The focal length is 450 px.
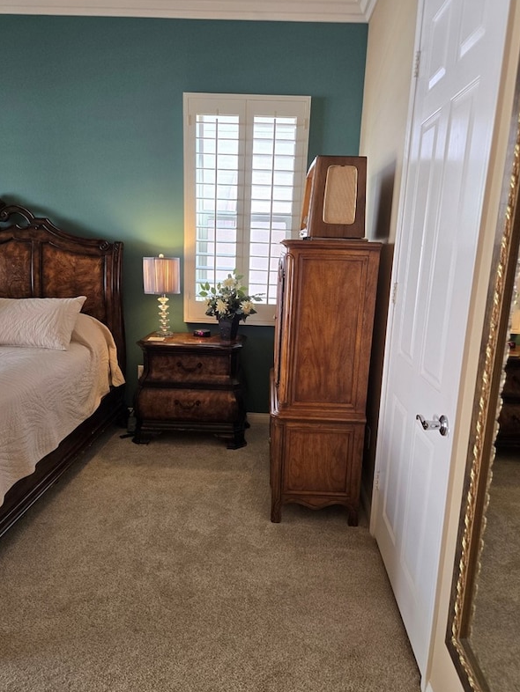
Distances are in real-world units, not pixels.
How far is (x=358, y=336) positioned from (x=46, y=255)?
2465mm

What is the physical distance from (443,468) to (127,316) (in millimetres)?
2836

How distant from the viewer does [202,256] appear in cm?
351

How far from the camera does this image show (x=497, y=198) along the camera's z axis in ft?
3.69

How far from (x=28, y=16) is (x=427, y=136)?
10.3ft

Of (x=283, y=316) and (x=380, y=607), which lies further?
(x=283, y=316)

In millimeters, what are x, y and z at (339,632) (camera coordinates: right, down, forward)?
(299, 1076, 1696)

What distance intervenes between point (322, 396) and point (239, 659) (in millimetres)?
1171

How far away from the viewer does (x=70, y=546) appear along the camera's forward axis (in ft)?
7.00

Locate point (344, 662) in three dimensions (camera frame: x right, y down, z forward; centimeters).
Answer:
(29, 110, 157)

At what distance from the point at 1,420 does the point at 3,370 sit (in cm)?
43

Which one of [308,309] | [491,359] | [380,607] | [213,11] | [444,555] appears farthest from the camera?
[213,11]

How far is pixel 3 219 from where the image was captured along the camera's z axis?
3434 millimetres

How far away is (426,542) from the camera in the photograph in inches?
59.4

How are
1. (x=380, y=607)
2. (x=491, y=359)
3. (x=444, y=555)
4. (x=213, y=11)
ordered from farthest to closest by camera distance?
1. (x=213, y=11)
2. (x=380, y=607)
3. (x=444, y=555)
4. (x=491, y=359)

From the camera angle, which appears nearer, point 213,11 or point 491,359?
point 491,359

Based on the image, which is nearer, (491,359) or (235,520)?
(491,359)

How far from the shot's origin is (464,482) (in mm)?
1239

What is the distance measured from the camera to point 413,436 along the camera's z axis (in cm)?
172

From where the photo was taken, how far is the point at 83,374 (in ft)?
9.34

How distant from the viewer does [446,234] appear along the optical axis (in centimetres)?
147

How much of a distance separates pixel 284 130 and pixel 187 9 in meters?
1.05

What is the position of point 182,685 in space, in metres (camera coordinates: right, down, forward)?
(-0.26, 1.11, 1.47)
